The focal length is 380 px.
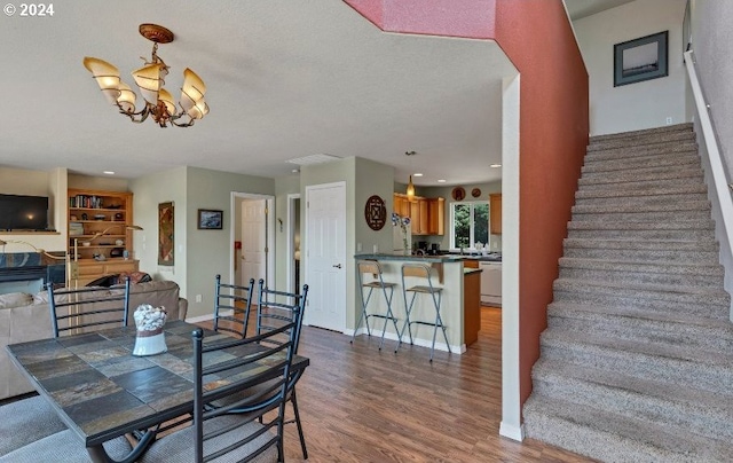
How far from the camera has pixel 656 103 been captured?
550 cm

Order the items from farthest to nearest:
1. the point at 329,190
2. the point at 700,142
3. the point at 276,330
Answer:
the point at 329,190
the point at 700,142
the point at 276,330

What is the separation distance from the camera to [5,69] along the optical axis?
2.33 metres

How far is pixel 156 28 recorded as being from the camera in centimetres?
187

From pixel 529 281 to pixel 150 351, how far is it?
2.32m

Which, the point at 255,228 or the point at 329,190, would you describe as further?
the point at 255,228

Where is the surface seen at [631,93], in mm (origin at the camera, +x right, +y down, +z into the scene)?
(3957, -2060, 5684)

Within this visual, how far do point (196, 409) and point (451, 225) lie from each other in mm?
7780

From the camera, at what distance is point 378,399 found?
2.99m

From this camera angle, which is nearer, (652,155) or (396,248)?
(652,155)

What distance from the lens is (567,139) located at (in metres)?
3.82

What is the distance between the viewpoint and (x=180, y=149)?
15.1 feet

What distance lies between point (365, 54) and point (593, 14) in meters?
5.78

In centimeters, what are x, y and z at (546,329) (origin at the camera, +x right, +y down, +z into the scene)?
(142, 77, 299)

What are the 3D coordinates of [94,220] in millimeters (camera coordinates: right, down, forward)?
(-4726, -189, 6617)

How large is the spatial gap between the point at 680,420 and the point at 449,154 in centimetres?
349

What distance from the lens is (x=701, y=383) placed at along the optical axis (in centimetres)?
231

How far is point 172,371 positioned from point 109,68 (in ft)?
5.12

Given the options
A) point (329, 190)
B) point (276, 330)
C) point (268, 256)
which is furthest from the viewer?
point (268, 256)

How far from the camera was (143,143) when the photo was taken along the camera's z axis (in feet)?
14.1

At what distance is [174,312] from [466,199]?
6.24m

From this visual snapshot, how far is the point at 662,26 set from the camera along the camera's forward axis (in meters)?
5.48

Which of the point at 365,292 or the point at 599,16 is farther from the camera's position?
the point at 599,16
